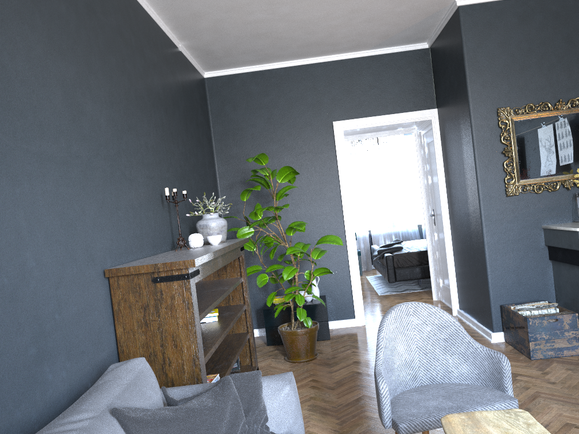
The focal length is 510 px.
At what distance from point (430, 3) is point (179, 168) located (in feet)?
8.48

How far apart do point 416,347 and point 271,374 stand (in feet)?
6.66

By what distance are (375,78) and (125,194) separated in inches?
140

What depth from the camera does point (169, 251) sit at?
11.6 ft

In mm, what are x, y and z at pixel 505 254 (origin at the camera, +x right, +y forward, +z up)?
(1888, 4444, -327)

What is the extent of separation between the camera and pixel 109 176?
273 cm

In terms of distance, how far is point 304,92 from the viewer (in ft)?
18.6

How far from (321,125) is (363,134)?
3.49 ft

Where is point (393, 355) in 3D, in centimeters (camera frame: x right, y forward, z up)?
(51, 247, -68)

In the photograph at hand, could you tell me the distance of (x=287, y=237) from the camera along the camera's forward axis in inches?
224

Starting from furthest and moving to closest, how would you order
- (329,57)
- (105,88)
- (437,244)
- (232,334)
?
(437,244) > (329,57) > (232,334) > (105,88)

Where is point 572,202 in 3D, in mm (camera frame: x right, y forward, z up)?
(2450, 4406, 124)

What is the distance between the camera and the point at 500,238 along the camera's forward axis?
4446mm

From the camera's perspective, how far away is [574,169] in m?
4.38

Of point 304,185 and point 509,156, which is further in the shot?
point 304,185

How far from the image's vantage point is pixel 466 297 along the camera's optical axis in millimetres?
5203

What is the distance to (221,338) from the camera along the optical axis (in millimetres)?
3192

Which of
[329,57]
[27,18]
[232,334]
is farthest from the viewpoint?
[329,57]

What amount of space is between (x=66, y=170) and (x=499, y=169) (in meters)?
3.56

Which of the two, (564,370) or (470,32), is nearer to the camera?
(564,370)

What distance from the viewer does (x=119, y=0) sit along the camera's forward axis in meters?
3.24

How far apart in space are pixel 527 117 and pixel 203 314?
328 cm

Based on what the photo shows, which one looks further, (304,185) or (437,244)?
(437,244)
